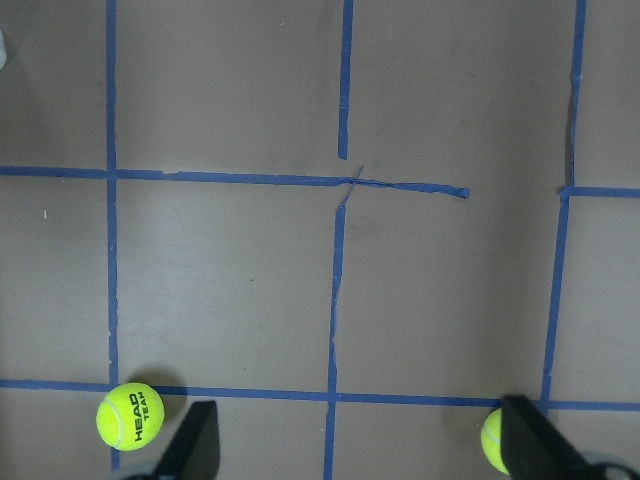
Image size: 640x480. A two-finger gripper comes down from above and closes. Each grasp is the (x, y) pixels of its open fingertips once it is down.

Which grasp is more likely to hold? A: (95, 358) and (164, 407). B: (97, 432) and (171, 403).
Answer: B

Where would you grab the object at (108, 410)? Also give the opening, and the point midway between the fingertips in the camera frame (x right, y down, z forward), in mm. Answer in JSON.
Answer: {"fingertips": [[100, 388], [165, 439]], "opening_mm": 87, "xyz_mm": [-198, 181, 487]}

